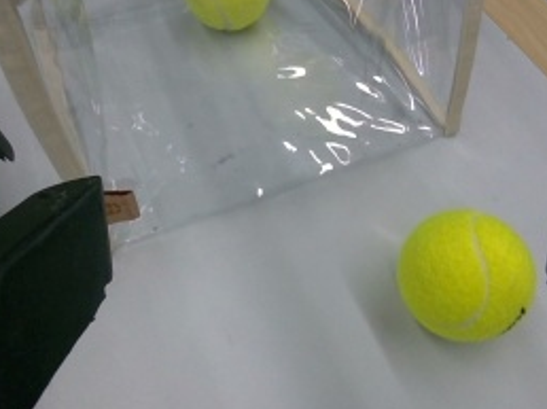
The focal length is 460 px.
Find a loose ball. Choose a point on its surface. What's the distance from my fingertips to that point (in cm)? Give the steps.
Where the fingertips would meet: at (326, 191), depth ≈ 11.2 cm
Loose ball: at (465, 272), depth ≈ 20.8 cm
Forward = object depth - fingertip depth = 20.8 - 11.2 = 9.6 cm
Right of the fingertips ≈ 7.1 cm
Down from the fingertips ≈ 4.2 cm
Straight-line distance = sqrt(forward^2 + right^2 + down^2) = sqrt(9.6^2 + 7.1^2 + 4.2^2) = 12.7 cm
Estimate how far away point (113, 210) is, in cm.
23.6
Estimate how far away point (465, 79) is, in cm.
29.2
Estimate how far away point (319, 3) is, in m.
0.397
